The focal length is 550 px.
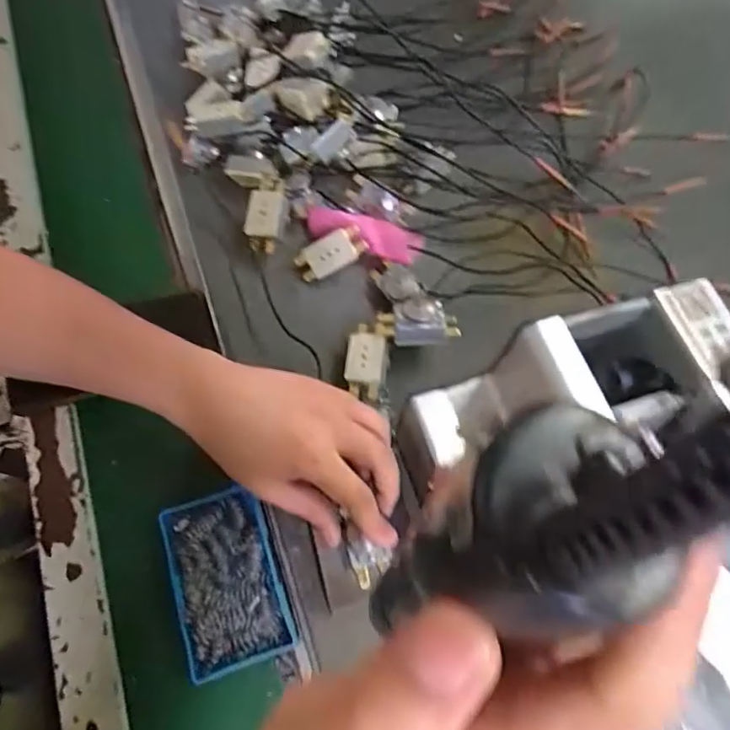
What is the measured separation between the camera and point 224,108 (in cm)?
47.5

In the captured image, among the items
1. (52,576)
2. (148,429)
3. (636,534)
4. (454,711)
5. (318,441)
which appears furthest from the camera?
(148,429)

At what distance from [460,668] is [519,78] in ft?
2.002

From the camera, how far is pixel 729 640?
0.314 m

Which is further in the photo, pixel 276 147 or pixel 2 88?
pixel 2 88

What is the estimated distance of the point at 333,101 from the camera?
0.512 m

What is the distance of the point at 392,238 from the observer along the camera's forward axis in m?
0.459

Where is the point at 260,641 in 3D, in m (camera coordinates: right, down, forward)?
(-0.070, 0.184, 0.371)

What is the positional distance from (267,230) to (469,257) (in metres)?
0.180

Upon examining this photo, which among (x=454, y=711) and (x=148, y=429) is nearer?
(x=454, y=711)

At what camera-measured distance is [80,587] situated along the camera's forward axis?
394 millimetres

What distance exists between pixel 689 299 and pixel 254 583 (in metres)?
0.331

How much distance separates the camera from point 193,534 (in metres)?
0.394

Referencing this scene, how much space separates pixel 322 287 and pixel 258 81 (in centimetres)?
21.3

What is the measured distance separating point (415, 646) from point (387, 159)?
1.476ft

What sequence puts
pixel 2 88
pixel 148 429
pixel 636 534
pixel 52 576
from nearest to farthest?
pixel 636 534 → pixel 52 576 → pixel 148 429 → pixel 2 88

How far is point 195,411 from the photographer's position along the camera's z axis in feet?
1.100

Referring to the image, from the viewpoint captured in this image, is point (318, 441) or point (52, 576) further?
point (52, 576)

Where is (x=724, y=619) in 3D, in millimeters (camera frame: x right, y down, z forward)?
(206, 146, 318)

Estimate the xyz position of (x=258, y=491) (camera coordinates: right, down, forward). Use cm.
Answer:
(-6.6, 7.9, 34.5)

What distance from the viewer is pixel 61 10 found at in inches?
28.83

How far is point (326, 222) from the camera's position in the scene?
1.495ft

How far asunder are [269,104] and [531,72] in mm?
279
